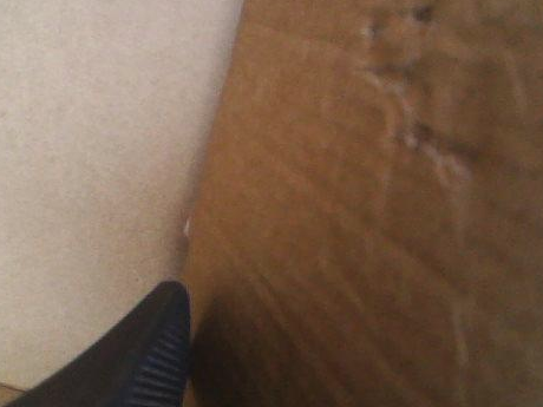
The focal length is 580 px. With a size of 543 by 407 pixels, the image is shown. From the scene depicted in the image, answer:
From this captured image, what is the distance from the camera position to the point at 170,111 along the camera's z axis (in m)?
0.149

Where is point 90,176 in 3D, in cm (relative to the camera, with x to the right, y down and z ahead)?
(-4.7, -0.7, 15.2)

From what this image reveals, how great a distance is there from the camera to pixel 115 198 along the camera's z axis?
15.3cm

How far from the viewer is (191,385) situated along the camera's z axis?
132mm

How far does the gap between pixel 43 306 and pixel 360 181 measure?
0.110m

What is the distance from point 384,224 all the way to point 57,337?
116 mm

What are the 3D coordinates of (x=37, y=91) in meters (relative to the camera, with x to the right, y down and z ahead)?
(-0.059, -0.028, 0.149)

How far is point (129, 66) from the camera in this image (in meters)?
0.146

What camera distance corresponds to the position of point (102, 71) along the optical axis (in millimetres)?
147

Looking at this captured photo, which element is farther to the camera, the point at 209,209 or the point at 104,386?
the point at 209,209

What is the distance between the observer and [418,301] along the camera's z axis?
74 mm

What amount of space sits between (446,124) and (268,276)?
0.161 feet

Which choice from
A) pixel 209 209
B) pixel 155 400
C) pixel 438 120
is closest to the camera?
pixel 438 120

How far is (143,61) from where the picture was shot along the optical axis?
146 mm

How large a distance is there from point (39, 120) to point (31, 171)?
1.3cm

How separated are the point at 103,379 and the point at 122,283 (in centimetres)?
7.7

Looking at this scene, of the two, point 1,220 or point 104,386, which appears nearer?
point 104,386

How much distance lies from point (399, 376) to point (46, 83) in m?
0.116

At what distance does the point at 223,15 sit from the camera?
14.3 centimetres

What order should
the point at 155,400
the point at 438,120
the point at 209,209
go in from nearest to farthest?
the point at 438,120, the point at 155,400, the point at 209,209

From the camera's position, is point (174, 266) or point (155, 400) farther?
point (174, 266)

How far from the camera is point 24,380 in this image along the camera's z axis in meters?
0.169

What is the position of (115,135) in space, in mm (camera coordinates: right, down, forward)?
(-40, -18, 150)
